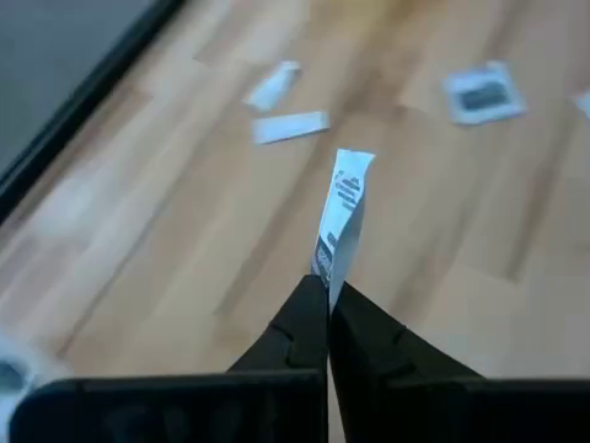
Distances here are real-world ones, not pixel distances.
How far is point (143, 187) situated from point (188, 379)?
13.19 inches

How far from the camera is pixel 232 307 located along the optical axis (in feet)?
0.94

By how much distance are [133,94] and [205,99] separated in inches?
3.17

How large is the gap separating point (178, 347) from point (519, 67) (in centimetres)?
34.8

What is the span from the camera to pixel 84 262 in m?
0.32

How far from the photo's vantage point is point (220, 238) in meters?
0.31

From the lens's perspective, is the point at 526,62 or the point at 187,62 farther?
the point at 187,62

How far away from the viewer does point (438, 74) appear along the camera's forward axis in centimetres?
34.0

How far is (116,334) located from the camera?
0.29 m

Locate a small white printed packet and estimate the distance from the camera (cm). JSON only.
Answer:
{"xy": [346, 202], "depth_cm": 9.5}

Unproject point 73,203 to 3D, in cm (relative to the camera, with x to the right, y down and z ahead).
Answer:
(-19.7, -1.6, 35.0)

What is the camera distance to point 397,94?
1.112 feet

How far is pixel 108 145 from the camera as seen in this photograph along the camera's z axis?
1.222 ft

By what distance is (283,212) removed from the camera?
0.31 meters

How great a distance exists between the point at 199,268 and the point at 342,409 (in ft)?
0.76

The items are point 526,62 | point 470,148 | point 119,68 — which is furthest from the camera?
point 119,68

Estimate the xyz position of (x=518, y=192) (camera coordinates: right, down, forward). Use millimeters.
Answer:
(159, -21, 284)

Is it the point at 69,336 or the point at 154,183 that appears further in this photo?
the point at 154,183
